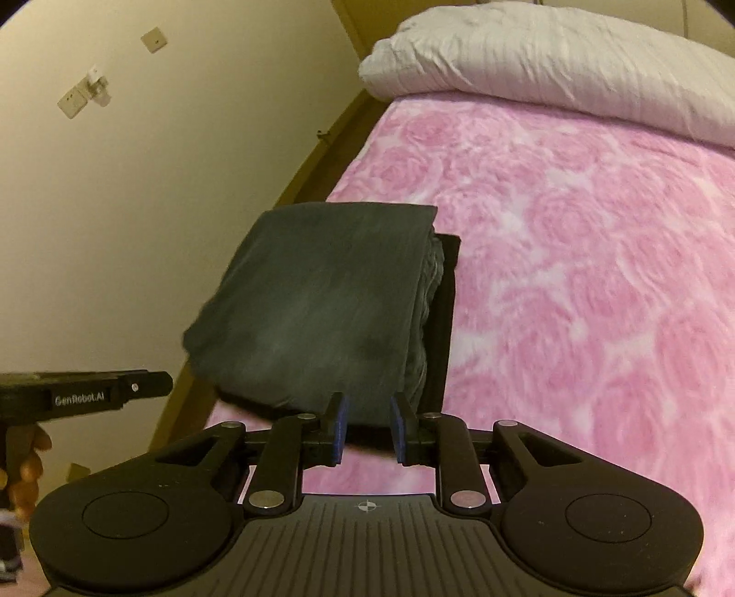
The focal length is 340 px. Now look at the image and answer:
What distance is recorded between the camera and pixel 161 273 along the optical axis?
39.84 inches

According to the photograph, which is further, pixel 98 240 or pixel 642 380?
pixel 98 240

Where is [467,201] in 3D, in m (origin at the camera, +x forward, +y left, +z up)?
(0.463, -0.141, 0.174)

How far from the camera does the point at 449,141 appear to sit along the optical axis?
53.4 centimetres

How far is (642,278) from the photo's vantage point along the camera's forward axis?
0.321 metres

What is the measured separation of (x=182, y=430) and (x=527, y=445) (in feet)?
4.326

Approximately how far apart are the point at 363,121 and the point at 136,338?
1.562 meters

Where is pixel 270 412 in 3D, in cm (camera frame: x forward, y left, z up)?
(36.1, 11.1, -10.2)

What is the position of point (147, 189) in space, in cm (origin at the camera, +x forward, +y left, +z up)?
(88.8, 73.3, 43.1)

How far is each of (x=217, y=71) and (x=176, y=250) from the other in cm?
72.0

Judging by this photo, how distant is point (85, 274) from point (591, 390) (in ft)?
3.949

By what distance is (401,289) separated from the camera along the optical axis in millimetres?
292

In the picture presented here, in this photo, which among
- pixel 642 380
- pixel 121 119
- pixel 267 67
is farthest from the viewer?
pixel 267 67

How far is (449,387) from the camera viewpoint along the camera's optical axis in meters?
0.342

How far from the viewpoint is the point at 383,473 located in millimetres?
313

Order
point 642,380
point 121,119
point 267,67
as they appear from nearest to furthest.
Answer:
point 642,380, point 121,119, point 267,67

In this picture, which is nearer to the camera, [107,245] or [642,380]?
[642,380]

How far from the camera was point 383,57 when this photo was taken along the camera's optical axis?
1.984ft

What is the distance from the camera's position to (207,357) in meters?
0.351

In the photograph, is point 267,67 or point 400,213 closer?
point 400,213

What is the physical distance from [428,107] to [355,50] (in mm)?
1532

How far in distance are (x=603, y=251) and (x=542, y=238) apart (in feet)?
0.280

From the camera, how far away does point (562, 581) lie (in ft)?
0.107
